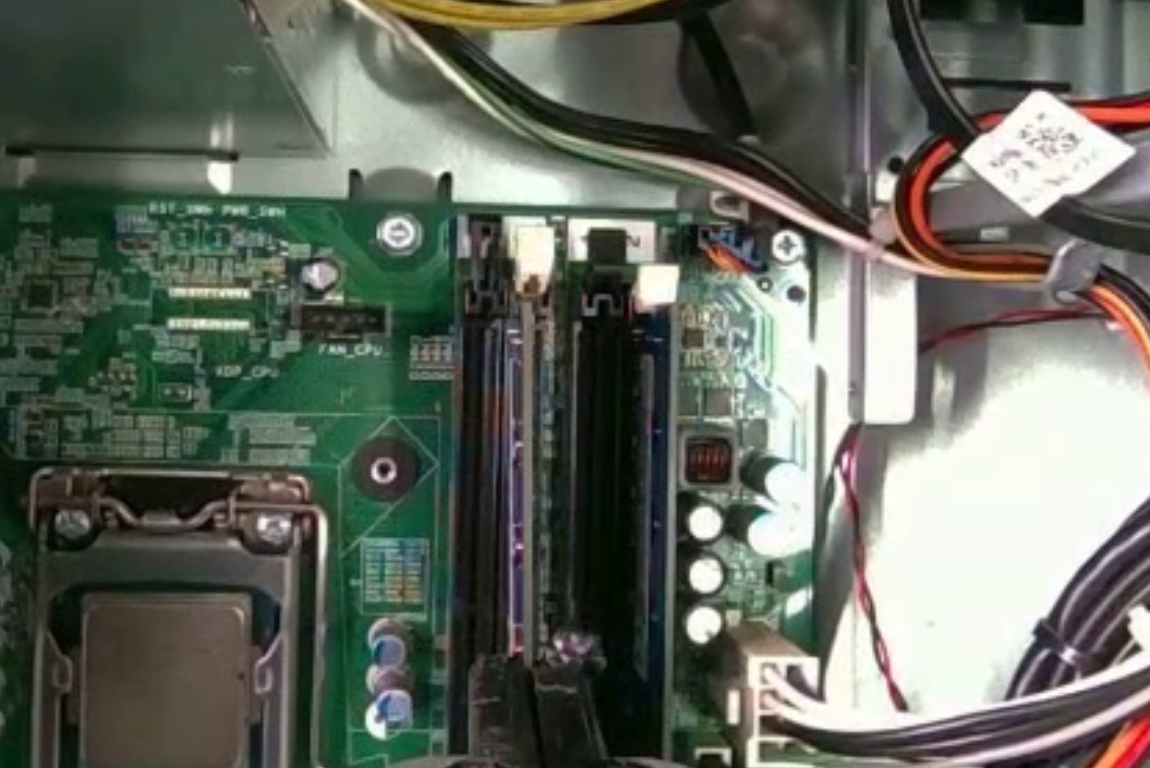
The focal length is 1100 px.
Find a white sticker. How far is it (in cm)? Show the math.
Location: (1040, 159)
Endpoints: (1009, 115), (1083, 190)
Size in the image = √((1083 − 1009)² + (190 − 115)²) = 105 px
Actual size ≈ 1.3 cm
Distance from the camera = focal length × actual size / size in the image = 1100 × 1.3 / 105 = 13.6 cm
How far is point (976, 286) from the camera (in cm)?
22.0
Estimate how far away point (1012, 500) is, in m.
0.222
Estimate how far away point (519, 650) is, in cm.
19.3
